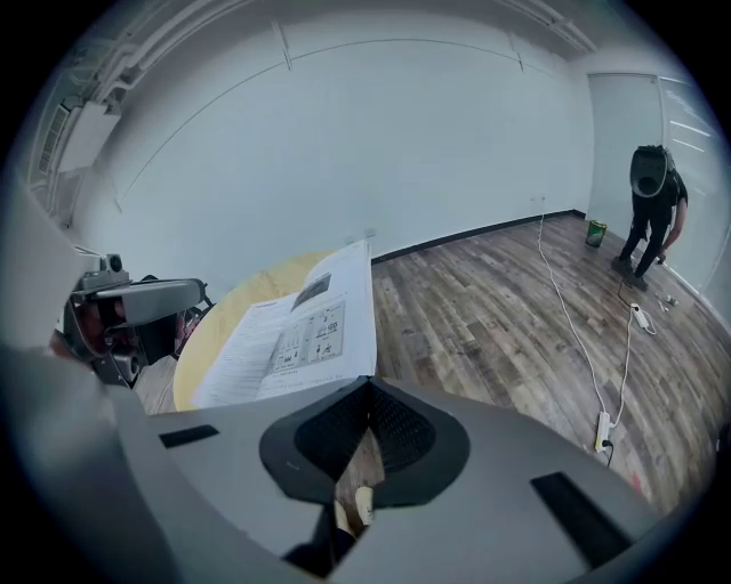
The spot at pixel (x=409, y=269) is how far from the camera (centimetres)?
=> about 162.8 centimetres
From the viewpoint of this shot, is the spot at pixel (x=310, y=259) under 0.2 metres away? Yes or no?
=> no
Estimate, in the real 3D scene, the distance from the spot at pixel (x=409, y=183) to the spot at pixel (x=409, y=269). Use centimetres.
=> about 83.9 centimetres
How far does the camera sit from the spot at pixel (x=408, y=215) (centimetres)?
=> about 163.3 centimetres
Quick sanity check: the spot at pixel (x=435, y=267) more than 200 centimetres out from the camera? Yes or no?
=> no
